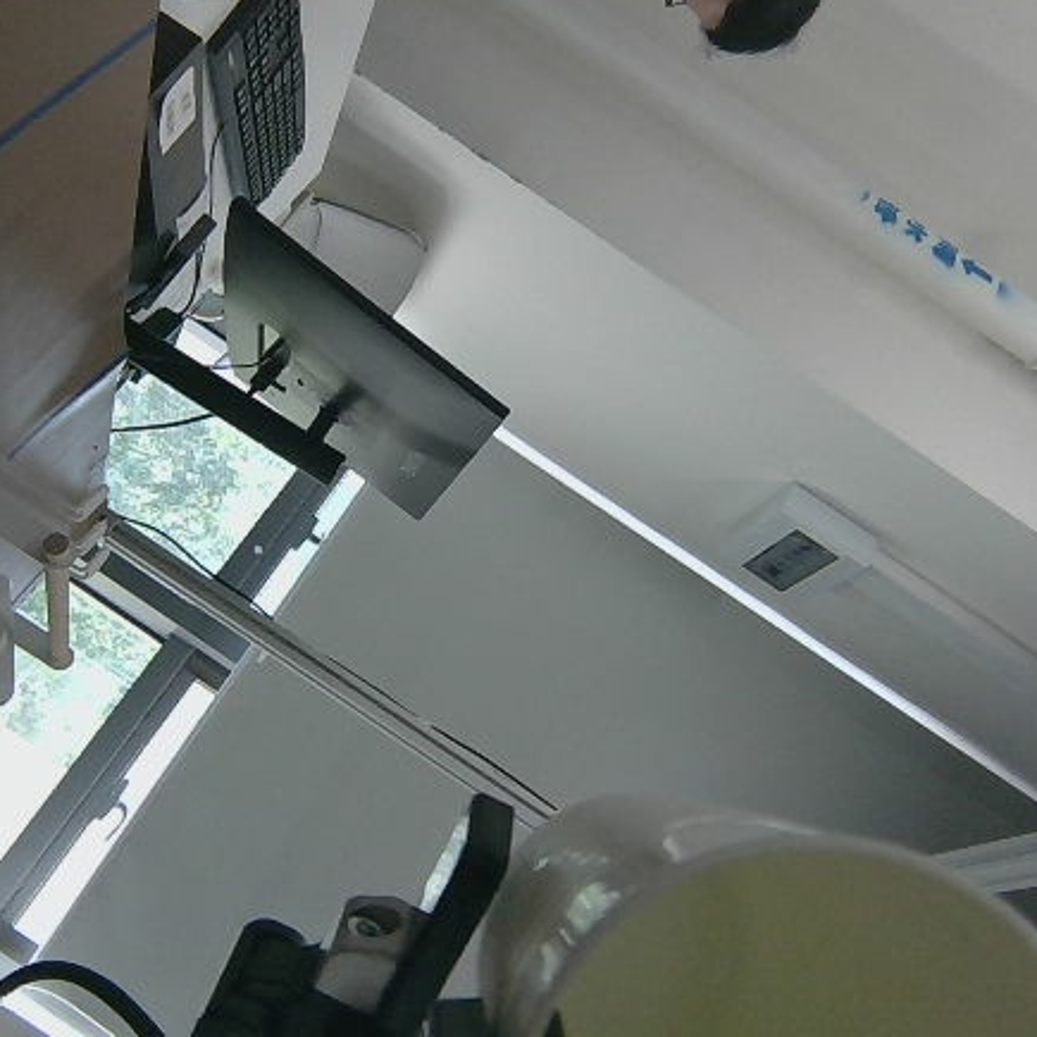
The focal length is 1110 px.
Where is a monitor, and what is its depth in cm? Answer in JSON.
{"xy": [323, 356], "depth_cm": 112.4}
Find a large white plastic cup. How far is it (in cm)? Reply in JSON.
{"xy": [644, 918], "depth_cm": 23.0}
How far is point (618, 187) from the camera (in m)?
2.361
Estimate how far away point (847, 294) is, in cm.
239.6
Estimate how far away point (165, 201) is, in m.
1.053
